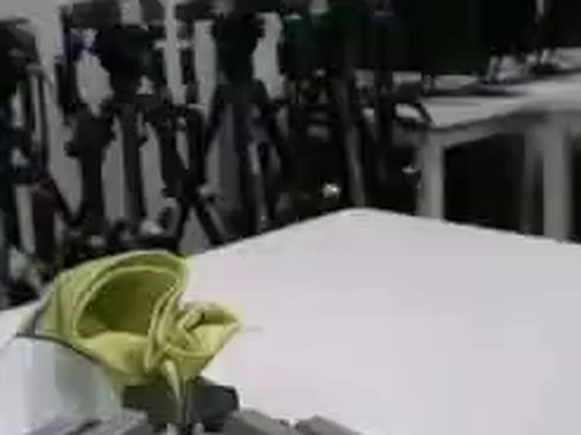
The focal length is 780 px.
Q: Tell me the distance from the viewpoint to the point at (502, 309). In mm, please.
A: 634 mm.
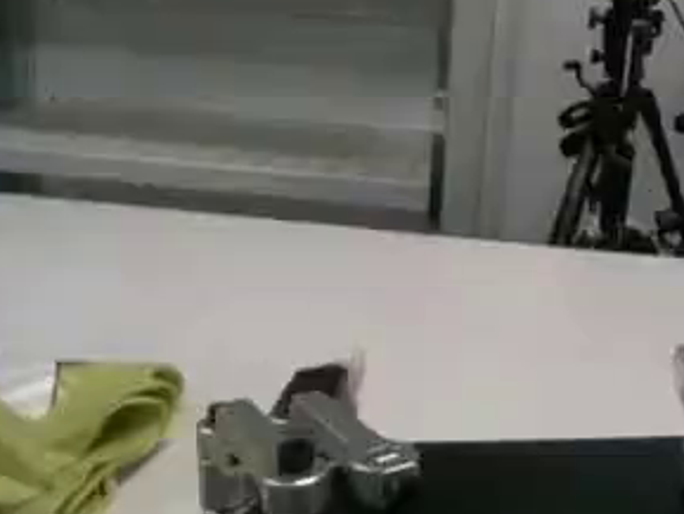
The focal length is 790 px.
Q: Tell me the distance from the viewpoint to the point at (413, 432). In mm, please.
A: 405 mm.
